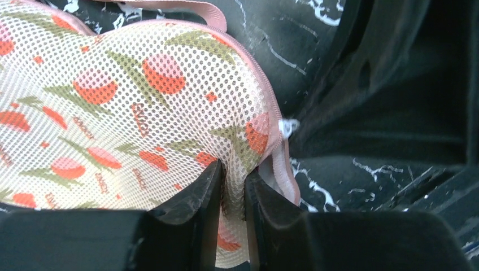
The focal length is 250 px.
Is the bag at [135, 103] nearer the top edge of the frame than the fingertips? Yes.
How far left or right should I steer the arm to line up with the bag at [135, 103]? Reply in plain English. 58mm left or so.
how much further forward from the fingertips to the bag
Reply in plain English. The bag is 28mm ahead.
